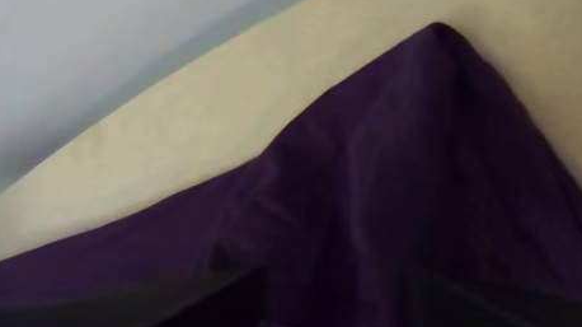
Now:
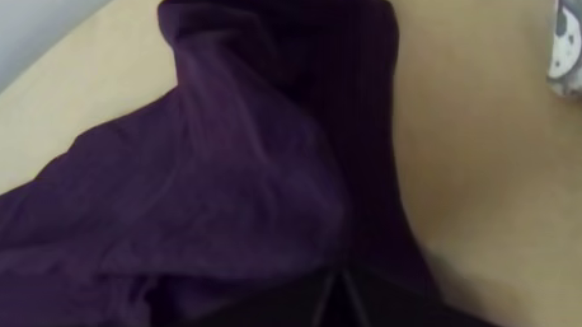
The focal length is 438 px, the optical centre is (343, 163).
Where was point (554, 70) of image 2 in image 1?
out of view
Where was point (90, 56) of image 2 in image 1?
[97, 190]
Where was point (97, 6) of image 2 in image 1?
[98, 103]
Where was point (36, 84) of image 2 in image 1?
[30, 207]
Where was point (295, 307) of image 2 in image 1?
on the gripper
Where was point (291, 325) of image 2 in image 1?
on the gripper
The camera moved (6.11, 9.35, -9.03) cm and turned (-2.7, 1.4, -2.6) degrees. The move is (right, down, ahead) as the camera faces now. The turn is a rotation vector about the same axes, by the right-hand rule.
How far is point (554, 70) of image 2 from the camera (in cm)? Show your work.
Same point in image 1: out of view, so can't triangulate
Depth by eye ≈ 16.7 cm
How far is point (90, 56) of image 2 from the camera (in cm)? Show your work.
Same point in image 1: (97, 190)
Lens distortion: too large to triangulate
Depth by eye ≈ 33.4 cm
